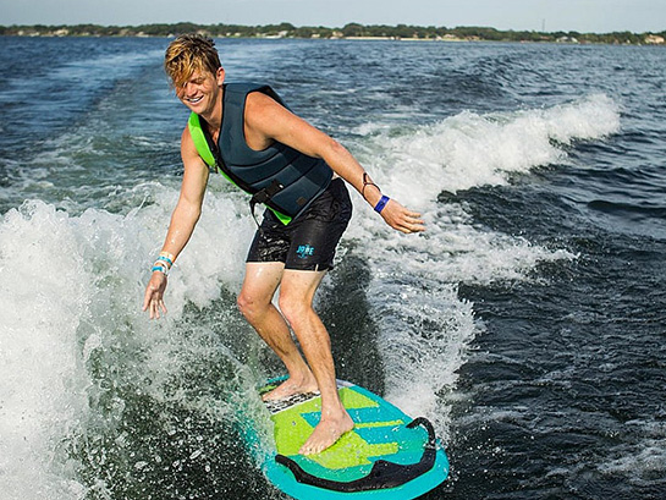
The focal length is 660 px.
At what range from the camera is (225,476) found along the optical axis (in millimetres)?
3965

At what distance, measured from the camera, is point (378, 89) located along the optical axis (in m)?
21.4

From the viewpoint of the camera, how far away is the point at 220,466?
4.05 metres

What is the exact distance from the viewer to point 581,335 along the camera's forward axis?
5.82 m

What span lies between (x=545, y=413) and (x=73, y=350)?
3.23 m

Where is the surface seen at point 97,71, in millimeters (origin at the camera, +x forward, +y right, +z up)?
(27982, -9798, 7434)

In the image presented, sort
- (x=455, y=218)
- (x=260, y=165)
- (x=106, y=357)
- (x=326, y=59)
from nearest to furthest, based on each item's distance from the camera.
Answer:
1. (x=260, y=165)
2. (x=106, y=357)
3. (x=455, y=218)
4. (x=326, y=59)

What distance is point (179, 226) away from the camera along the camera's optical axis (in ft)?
13.7

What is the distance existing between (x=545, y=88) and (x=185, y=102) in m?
25.4

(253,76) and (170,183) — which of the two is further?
(253,76)

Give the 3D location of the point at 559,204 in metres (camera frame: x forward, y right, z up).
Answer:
(10.46, 3.64, 0.73)

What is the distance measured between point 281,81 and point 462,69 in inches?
383

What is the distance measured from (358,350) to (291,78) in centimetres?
1889

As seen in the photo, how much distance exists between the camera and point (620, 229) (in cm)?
926

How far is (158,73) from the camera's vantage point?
25.2m

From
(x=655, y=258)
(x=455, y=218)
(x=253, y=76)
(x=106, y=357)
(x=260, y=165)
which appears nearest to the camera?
(x=260, y=165)

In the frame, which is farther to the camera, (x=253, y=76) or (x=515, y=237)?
(x=253, y=76)

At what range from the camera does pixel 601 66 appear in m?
44.9

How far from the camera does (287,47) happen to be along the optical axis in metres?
48.5

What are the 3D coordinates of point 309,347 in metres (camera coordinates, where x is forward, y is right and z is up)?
(4.03, -0.14, -0.59)

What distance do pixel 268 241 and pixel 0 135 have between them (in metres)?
11.9

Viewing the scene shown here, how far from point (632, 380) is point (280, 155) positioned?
10.6ft

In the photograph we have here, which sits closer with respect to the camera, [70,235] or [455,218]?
[70,235]
